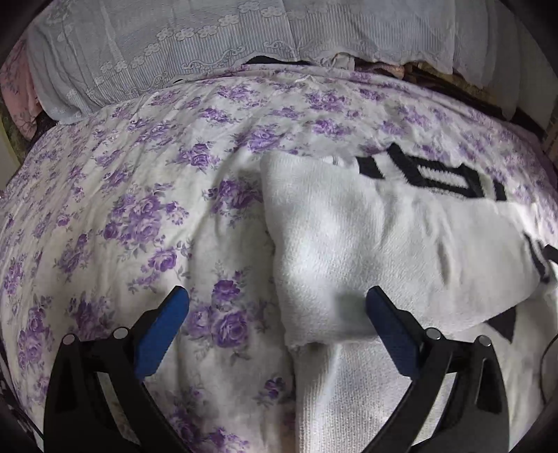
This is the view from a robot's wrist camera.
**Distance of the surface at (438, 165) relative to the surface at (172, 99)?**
They're about 0.453 meters apart.

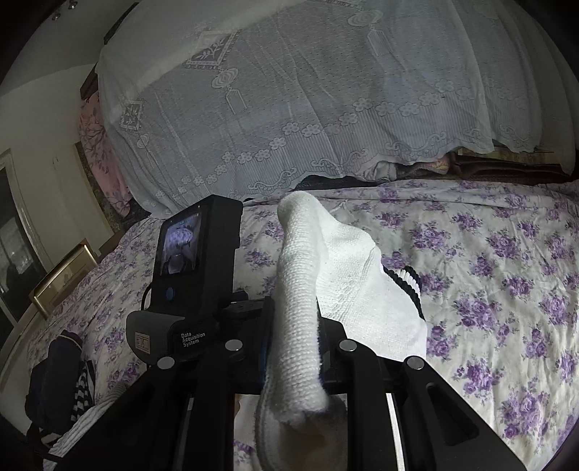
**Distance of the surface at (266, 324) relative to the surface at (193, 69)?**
They're about 0.800 meters apart.

